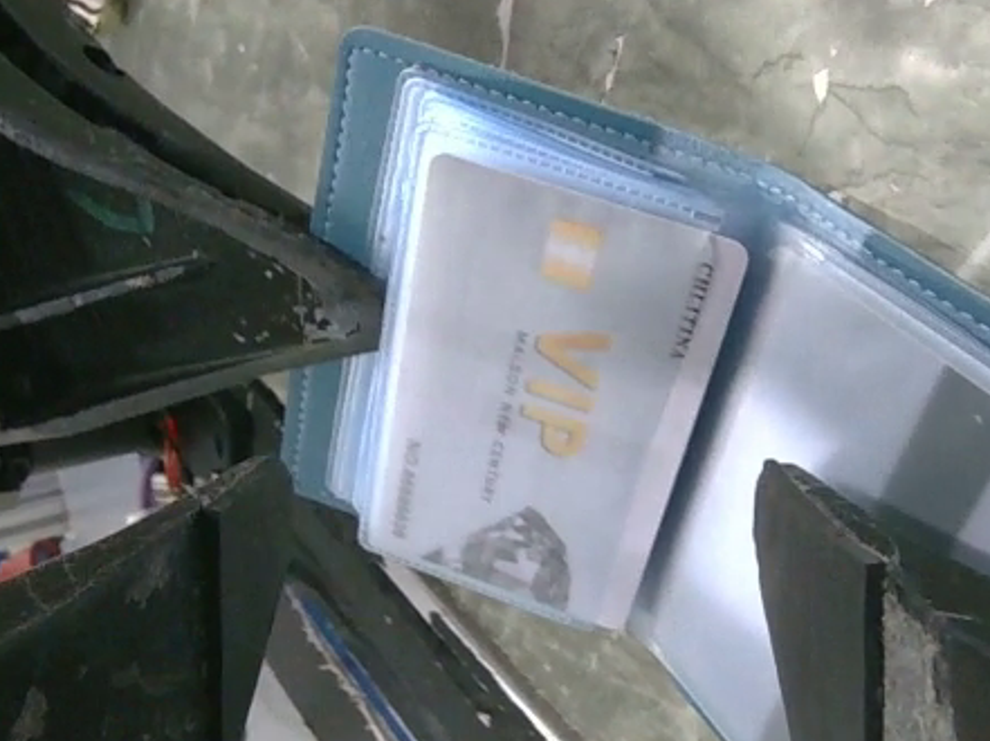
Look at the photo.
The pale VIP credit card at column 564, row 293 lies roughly 0.033 m from the fingertips.
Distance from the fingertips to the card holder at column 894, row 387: 0.057 m.
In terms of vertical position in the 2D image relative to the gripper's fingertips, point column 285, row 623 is further down.
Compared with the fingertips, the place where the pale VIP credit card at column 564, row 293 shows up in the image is higher.
